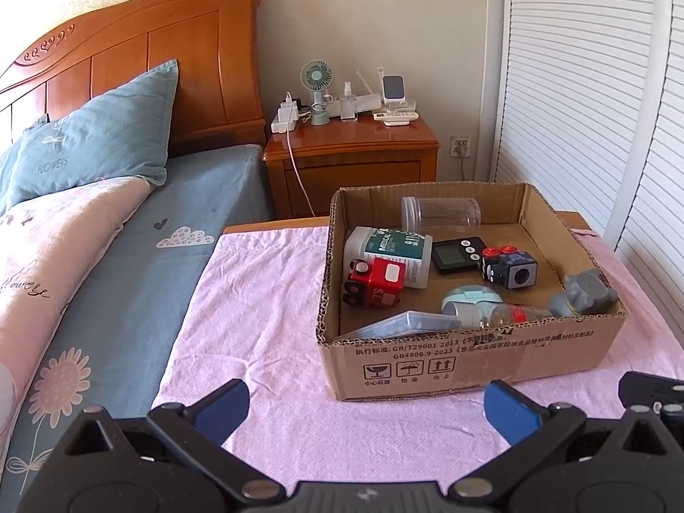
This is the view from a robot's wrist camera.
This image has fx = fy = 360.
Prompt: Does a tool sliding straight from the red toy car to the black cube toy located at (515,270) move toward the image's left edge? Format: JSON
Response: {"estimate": "no"}

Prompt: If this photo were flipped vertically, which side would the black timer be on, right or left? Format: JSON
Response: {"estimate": "right"}

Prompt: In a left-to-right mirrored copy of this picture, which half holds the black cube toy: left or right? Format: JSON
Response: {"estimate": "left"}

